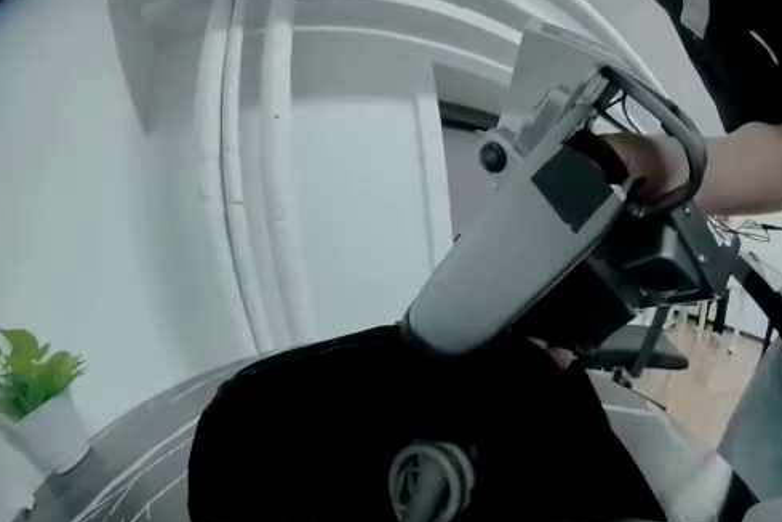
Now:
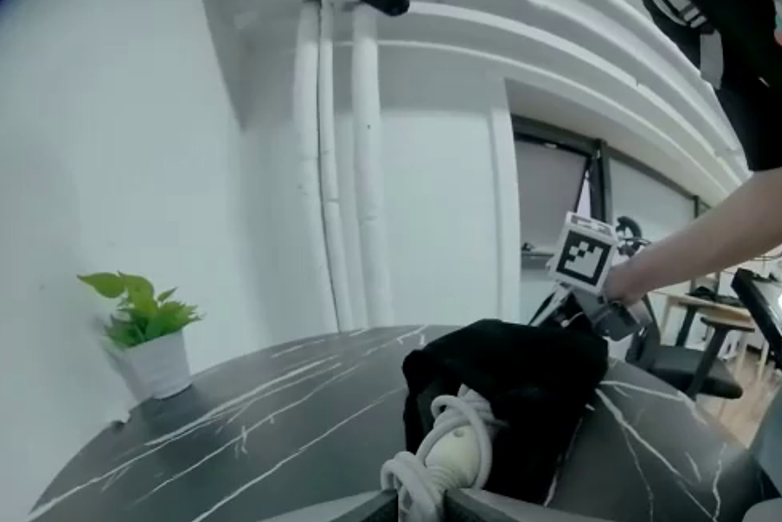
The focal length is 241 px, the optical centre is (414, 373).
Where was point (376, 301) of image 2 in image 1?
[295, 313]
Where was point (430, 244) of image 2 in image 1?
[354, 242]
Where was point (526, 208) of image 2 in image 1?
[457, 199]
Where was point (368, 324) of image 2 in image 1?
[290, 339]
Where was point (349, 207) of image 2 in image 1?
[255, 209]
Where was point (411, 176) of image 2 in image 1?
[329, 170]
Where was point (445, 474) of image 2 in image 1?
moved
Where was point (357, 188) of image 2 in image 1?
[263, 186]
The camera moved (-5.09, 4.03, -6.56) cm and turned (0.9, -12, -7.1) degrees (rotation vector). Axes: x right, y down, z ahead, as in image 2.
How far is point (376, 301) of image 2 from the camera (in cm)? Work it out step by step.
In image 1: (295, 313)
Lens distortion: too large to triangulate
Estimated depth ~ 74.8 cm
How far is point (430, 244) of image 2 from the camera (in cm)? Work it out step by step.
In image 1: (354, 242)
Lens distortion: too large to triangulate
Estimated depth ~ 89.0 cm
